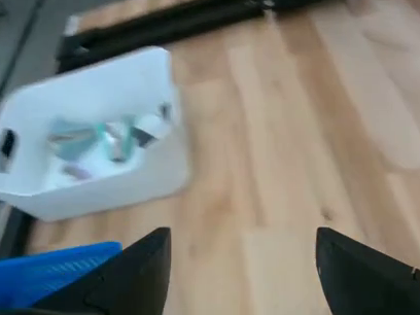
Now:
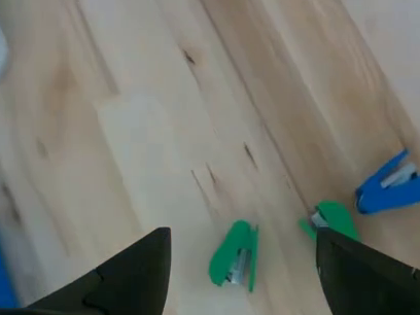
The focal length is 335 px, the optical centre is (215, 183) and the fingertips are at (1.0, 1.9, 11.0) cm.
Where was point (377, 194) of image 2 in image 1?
out of view
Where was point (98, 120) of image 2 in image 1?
[242, 243]
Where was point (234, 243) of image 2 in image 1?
out of view
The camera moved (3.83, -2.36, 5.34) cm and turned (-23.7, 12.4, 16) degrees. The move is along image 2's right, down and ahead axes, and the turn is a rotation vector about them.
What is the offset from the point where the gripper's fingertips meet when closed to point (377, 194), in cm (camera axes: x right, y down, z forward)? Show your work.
Match in image 1: out of view, so can't triangulate
Estimated depth ≈ 17.9 cm
Right of the camera = (x - centre x) * depth / focal length = (377 - 215) * 17.9 / 335 = 8.7 cm
Down from the camera = (y - centre y) * depth / focal length = (194 - 183) * 17.9 / 335 = 0.6 cm
Offset = (right, down, depth) - fingertips = (8.7, 0.6, 17.9) - (1.0, 1.9, 11.0) = (7.7, -1.3, 6.9) cm
Would the fingertips close on that exact spot? no
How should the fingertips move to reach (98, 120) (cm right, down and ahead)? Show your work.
Match in image 1: (242, 243)
Lens distortion: small
Corrected for the turn = (242, 243) rotated by (23.7, -12.4, -16) degrees = (165, 104)
Disparity in x = 165 - 98 = 67 px
Pixels from centre = 165 - 215 = -50 px
Depth = (focal length * move right - pixels from centre * move ahead) / disparity = (335 * 3.83 - (-50) * 5.34) / 67 = (1283.05 - (-267)) / 67 = 1550.05 / 67 = 23.1 cm
Right of the camera = (x - centre x) * depth / focal length = (98 - 215) * 23.1 / 335 = -8.1 cm
Down from the camera = (y - centre y) * depth / focal length = (120 - 183) * 23.1 / 335 = -4.3 cm
Offset = (right, down, depth) - fingertips = (-8.1, -4.3, 23.1) - (1.0, 1.9, 11.0) = (-9.1, -6.2, 12.1) cm
Would the fingertips close on that exact spot? no
